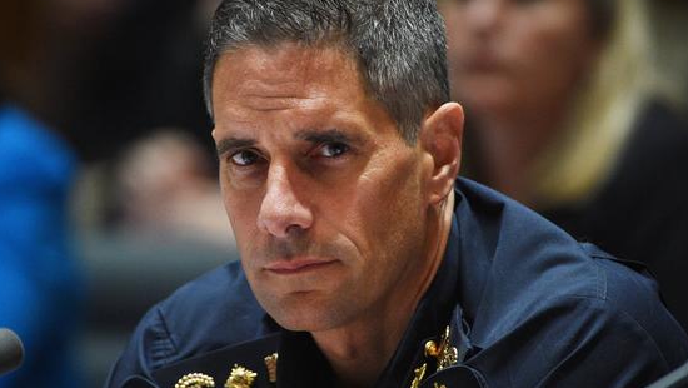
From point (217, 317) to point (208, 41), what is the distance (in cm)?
54

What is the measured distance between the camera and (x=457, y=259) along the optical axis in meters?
4.89

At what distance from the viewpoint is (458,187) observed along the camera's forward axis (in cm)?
519

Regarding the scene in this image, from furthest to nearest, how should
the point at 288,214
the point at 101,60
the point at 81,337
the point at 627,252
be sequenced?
the point at 101,60
the point at 81,337
the point at 627,252
the point at 288,214

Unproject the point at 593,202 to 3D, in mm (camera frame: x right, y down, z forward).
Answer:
(600, 20, 7785)

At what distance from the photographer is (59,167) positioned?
819 cm

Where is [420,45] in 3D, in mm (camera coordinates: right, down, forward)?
(112, -215, 4695)

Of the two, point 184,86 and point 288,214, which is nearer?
point 288,214

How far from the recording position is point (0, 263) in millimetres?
7762

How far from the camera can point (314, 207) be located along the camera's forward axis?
4.57m

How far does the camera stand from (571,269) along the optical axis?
15.4ft

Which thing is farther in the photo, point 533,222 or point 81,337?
point 81,337

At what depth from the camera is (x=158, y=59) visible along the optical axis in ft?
40.1

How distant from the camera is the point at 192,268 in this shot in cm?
1016

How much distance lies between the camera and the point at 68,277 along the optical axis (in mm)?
8109

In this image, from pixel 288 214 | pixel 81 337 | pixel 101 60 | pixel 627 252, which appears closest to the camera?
pixel 288 214

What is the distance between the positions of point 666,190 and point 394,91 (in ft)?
11.0

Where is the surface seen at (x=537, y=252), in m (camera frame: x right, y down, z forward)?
(0.29, 0.09, 4.79)

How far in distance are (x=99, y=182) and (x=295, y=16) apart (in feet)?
23.4

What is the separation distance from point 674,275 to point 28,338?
5.16 ft

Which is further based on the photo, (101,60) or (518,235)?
(101,60)

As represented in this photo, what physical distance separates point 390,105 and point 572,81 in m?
3.79

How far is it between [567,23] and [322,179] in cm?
382
